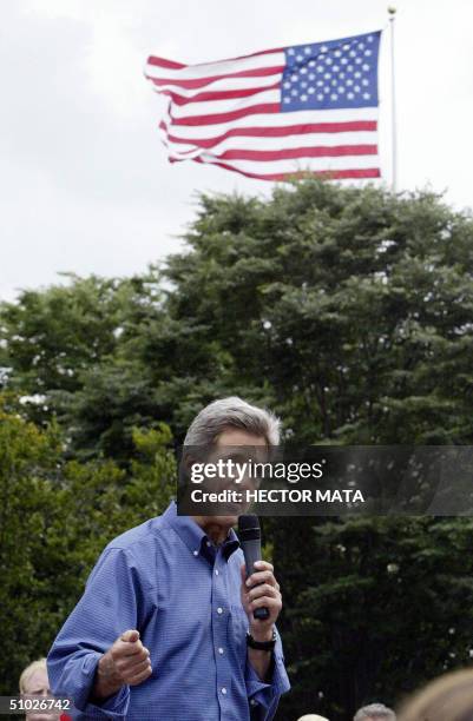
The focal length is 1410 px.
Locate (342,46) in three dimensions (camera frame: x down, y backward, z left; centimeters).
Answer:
(-529, -2367, -179)

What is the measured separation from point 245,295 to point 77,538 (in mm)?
6637

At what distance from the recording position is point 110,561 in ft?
10.0

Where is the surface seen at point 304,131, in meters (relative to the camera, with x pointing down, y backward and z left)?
(-3.56, -21.80, -1.06)

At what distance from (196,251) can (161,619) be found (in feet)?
80.0

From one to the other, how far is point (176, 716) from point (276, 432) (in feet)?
2.17

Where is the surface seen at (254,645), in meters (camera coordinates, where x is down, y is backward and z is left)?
(0.62, -3.07, -0.04)

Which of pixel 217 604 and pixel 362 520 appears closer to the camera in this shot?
pixel 217 604

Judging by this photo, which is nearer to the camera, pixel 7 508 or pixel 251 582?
pixel 251 582

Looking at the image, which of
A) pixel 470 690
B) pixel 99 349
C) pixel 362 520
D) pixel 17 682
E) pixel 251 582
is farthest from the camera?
pixel 99 349

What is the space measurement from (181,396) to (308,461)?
22360 mm

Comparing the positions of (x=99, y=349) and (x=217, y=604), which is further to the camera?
(x=99, y=349)

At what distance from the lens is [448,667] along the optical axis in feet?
79.1

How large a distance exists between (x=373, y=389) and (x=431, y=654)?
4.75 meters

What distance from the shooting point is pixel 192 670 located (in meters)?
3.02

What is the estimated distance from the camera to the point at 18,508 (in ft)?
65.5

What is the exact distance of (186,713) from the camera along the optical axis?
2984 mm

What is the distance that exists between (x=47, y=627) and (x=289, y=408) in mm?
7519

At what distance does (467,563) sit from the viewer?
2284 centimetres

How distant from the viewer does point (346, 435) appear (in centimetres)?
2384

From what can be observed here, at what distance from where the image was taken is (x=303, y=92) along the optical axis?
2208cm

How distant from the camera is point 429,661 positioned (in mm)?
24516

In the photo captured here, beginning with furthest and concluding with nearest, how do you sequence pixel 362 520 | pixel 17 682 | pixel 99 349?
pixel 99 349 > pixel 362 520 > pixel 17 682
